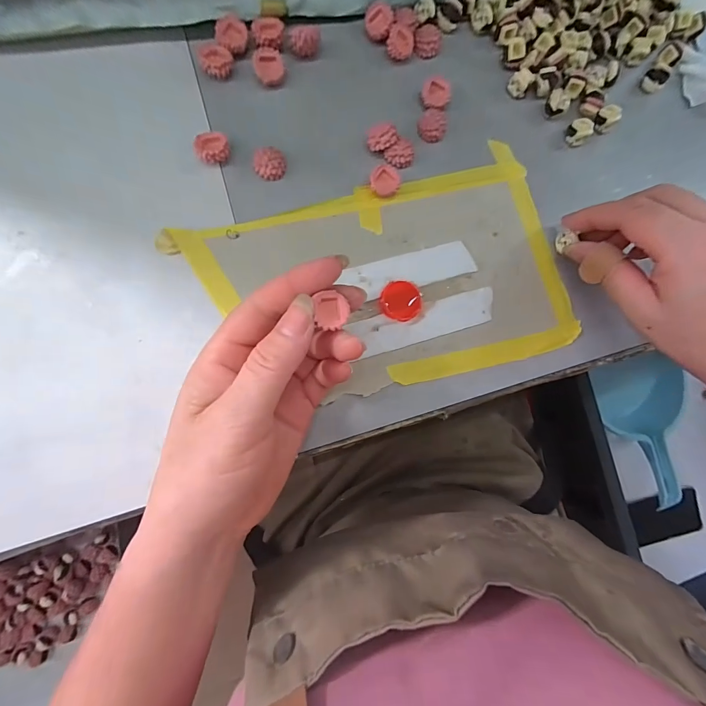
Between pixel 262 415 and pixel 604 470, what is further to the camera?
pixel 604 470

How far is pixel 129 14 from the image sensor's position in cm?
20.7

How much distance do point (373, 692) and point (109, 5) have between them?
0.394 m

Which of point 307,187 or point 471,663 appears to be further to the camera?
point 307,187

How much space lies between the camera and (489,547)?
0.184 m

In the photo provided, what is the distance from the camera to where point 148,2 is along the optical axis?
21.0 centimetres

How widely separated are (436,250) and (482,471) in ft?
0.734

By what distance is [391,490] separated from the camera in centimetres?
32.8

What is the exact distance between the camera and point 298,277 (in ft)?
0.524

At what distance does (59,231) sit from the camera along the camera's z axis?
20.8cm

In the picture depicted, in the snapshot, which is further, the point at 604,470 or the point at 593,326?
the point at 604,470

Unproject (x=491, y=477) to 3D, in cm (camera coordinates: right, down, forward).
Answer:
(13.6, 12.3, 34.3)

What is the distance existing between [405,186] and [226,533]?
0.234 metres

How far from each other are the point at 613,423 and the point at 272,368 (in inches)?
27.73

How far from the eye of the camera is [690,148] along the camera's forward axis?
0.912ft

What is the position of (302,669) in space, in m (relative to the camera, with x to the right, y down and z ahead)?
(-0.023, 0.147, 0.162)

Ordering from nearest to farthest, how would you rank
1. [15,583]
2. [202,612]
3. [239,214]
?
1. [202,612]
2. [239,214]
3. [15,583]

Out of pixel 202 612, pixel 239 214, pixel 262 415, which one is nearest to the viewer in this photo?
pixel 262 415

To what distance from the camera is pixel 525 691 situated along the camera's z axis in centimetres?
15.1

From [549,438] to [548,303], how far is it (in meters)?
0.396

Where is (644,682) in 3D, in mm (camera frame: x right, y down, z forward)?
(121, 137, 144)

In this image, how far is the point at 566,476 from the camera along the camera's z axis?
1.785ft

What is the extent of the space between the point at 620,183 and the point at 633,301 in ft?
0.388
